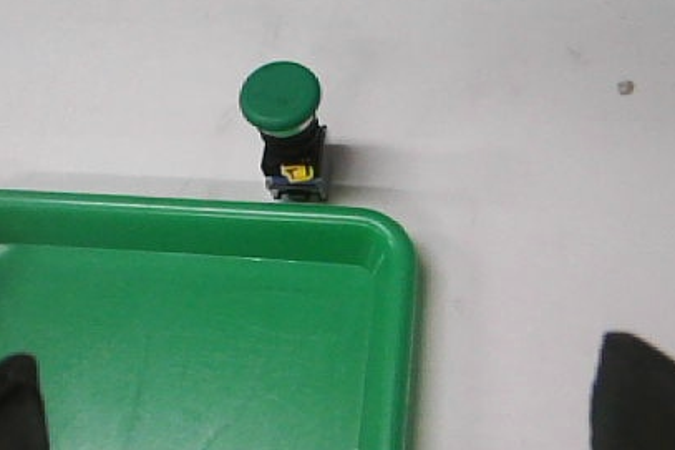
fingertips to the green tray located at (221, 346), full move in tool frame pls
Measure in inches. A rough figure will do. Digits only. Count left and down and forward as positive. [+2, +6, +10]
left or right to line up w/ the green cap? left
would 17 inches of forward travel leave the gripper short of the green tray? no
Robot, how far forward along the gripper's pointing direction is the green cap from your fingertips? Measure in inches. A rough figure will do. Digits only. 10
